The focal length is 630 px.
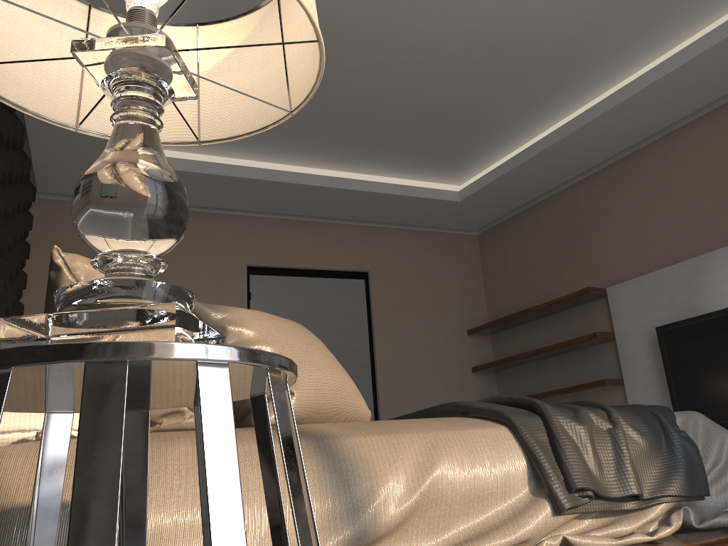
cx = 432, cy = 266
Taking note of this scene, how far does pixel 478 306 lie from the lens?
5.58m

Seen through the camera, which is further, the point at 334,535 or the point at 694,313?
the point at 694,313

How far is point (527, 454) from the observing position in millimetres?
1466

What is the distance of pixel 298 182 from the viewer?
4471 millimetres

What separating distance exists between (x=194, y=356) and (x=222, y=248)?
440 centimetres

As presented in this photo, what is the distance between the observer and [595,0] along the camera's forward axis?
127 inches

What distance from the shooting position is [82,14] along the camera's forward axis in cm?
98

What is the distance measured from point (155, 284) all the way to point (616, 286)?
4133 millimetres

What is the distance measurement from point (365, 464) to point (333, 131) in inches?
127

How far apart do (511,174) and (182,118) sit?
3.81m

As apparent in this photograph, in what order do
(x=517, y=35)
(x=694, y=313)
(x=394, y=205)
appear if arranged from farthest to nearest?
(x=394, y=205)
(x=694, y=313)
(x=517, y=35)

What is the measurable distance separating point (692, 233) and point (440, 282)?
2.18 m

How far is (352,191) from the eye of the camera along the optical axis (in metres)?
4.68

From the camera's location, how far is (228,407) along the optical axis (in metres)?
0.57

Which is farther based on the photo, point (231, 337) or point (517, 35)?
point (517, 35)

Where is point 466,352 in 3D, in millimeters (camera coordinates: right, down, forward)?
(285, 734, 5373)

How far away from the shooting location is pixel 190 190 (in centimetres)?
440

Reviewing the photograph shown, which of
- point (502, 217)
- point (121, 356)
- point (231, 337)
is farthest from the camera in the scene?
point (502, 217)

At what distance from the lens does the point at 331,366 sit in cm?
177

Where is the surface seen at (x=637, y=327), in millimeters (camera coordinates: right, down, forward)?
(1401, 415, 4285)

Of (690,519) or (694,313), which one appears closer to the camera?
(690,519)

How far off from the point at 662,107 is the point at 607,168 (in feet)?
2.58

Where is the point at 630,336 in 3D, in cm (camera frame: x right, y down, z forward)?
(137, 48, 432)
